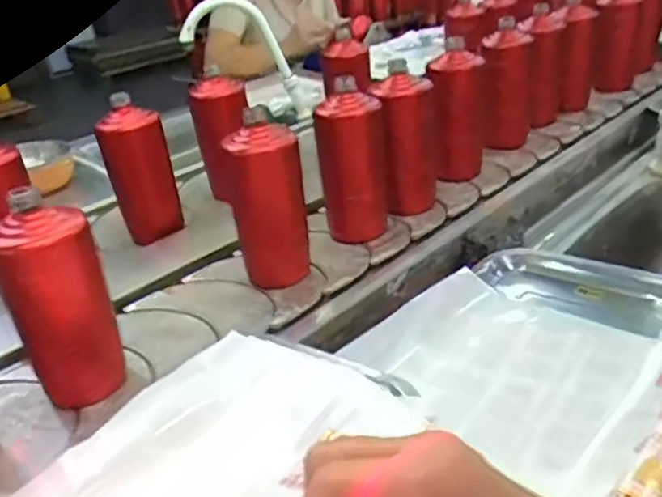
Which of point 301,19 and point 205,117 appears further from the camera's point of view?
point 301,19

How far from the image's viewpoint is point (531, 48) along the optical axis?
0.917m

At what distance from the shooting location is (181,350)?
0.634 m

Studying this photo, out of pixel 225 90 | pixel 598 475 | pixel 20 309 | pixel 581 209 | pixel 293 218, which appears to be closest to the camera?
pixel 598 475

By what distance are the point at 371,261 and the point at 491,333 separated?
17.4 cm

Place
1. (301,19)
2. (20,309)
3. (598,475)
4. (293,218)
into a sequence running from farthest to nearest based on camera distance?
(301,19) → (293,218) → (20,309) → (598,475)

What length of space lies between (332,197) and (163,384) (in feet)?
1.098

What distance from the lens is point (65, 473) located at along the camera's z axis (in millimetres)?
452

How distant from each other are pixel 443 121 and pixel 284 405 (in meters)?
0.505

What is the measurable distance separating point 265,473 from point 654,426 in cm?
28.3

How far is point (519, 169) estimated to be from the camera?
916 millimetres

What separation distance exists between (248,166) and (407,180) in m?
0.234

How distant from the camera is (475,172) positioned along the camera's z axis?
91.3 centimetres

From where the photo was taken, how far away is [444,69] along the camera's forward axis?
0.833 m

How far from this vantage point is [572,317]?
2.079 ft

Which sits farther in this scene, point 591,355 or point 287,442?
point 591,355

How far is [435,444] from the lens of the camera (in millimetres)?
225

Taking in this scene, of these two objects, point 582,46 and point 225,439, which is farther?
point 582,46

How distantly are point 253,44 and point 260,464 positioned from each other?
1339 millimetres

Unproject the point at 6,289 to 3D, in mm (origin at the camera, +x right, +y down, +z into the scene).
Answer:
(-269, 34, 527)

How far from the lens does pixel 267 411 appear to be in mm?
480

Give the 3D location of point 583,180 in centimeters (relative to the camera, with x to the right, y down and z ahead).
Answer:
(38.6, -10.5, 97.1)

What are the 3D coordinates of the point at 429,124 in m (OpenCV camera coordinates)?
(0.128, -0.161, 0.824)
